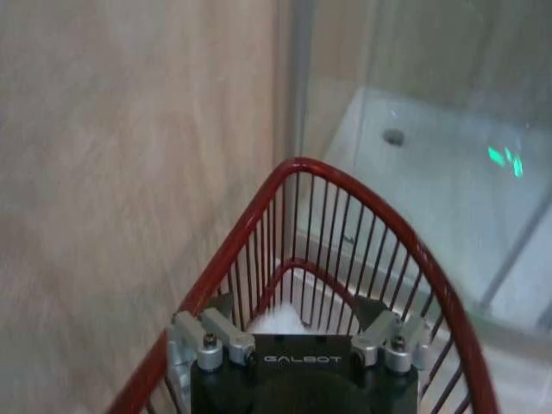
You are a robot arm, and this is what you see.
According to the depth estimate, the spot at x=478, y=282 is forty-five centimetres from the camera.
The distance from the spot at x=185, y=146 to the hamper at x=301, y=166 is fourteen centimetres.
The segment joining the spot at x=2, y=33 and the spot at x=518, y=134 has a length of forty-eight centimetres.
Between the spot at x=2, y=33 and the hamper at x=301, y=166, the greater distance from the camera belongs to the hamper at x=301, y=166.
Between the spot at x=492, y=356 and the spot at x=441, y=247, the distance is eighteen centimetres.
